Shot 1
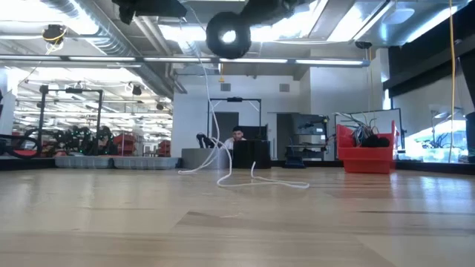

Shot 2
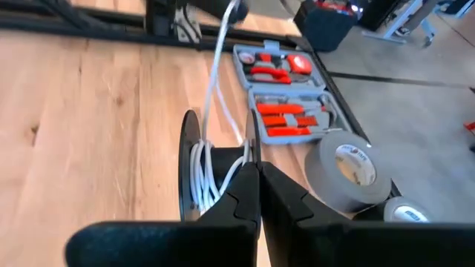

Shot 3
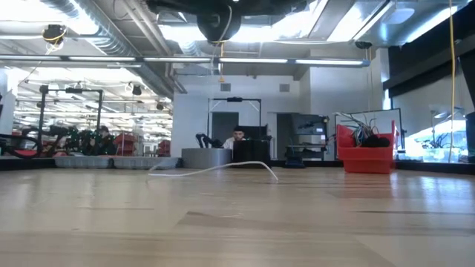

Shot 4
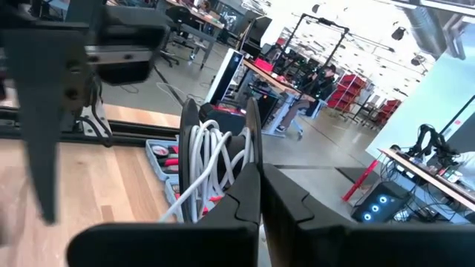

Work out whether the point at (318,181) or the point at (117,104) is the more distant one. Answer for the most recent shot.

point at (318,181)

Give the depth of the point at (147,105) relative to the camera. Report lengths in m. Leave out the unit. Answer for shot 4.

2.85

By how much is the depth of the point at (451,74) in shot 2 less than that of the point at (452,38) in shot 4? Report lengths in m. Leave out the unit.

1.09

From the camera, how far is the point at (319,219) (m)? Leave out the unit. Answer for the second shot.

0.06

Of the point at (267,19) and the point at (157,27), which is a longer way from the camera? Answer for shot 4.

point at (267,19)

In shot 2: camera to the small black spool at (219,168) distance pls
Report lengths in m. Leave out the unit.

0.12

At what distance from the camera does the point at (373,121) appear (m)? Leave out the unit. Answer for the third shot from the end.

1.94

